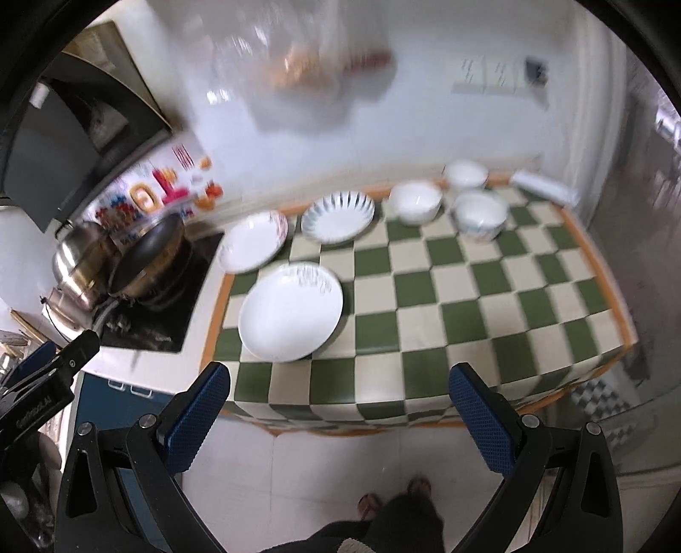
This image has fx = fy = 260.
point (362, 124) ↔ point (361, 468) distance (cm): 117.7
point (479, 199) range from camera (cm): 45.6
point (362, 124) range from camera (cm): 53.1
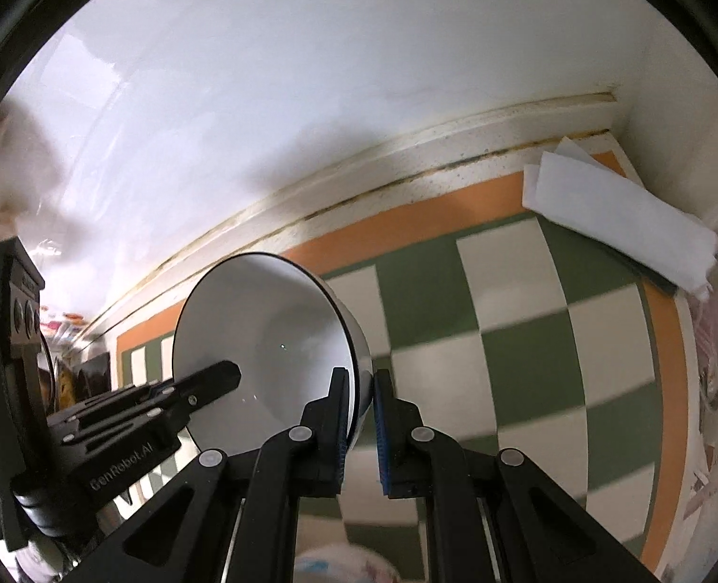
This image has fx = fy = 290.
point (269, 288) ↔ point (549, 449) distance (cm): 21.6
point (321, 447) range from camera (cm): 7.3
point (504, 456) range from camera (cm): 6.0
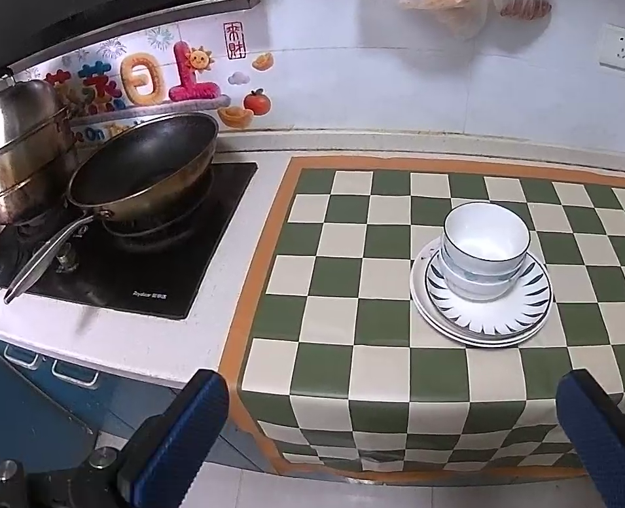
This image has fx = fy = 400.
point (509, 427) ↔ point (470, 227) distance (cm): 27.8
point (509, 427) range from camera (cm): 45.3
point (135, 502) range from camera (cm): 6.8
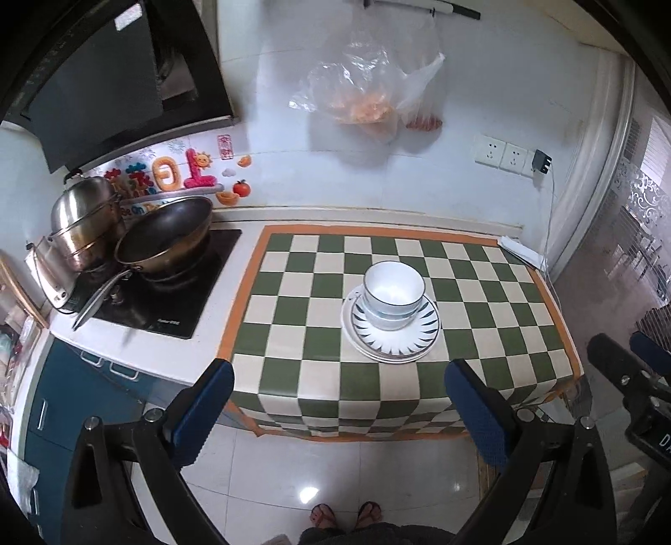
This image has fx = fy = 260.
point (537, 380) ↔ point (500, 387) distance (cm): 11.5
point (537, 380) range from camera (cm): 41.4
point (138, 413) range from camera (cm): 86.2
